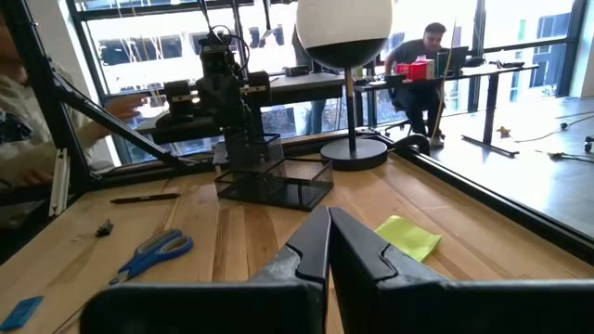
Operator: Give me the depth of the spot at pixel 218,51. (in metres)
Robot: 0.56 m
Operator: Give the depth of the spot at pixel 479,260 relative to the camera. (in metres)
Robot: 0.35 m
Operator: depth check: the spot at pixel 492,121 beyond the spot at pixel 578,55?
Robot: No
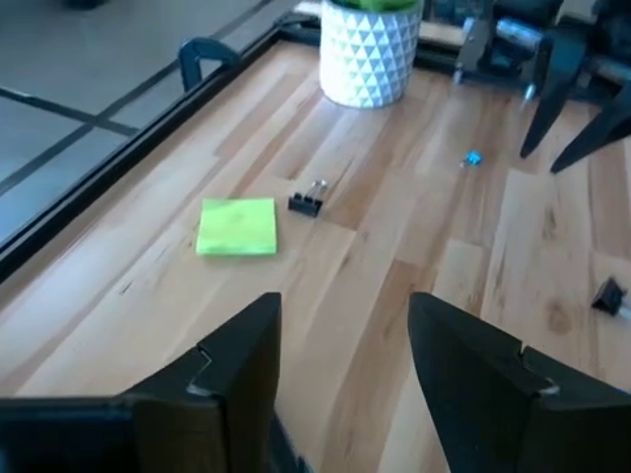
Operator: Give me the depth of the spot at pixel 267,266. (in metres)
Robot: 0.41 m
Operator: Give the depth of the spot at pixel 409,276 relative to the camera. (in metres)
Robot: 0.40 m
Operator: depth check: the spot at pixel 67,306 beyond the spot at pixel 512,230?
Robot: No
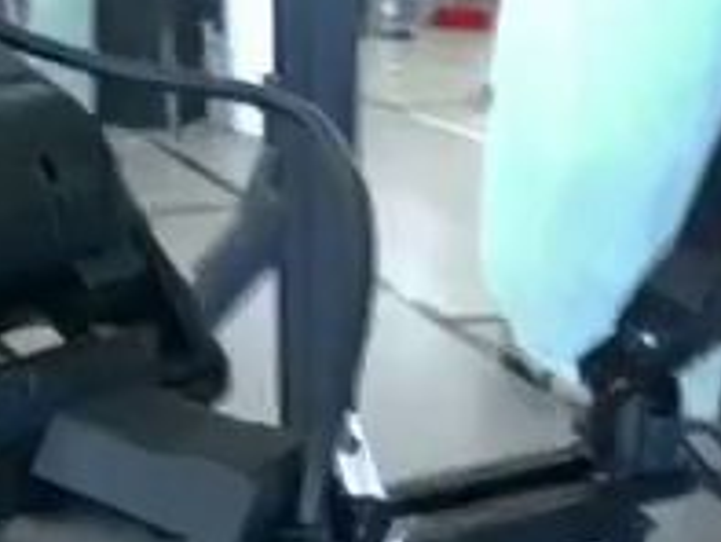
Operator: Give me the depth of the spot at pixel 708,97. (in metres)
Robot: 2.73 m
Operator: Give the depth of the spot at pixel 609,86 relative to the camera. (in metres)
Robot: 2.82 m
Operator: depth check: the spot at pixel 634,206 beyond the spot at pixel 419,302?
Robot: No
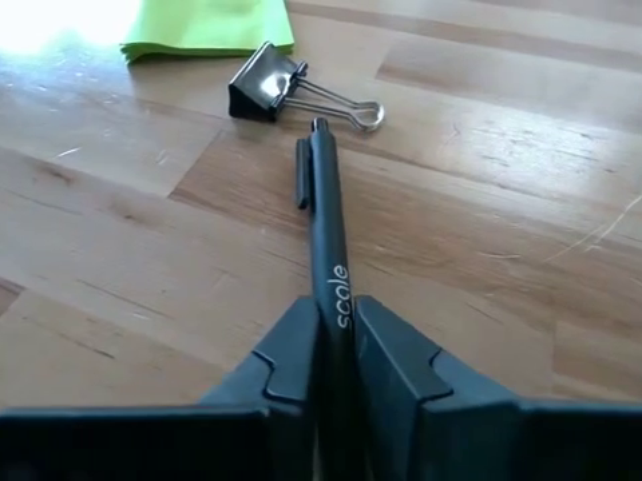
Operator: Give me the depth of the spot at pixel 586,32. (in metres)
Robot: 0.20 m
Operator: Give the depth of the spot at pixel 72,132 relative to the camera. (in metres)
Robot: 0.15 m
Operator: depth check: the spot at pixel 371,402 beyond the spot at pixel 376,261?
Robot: No
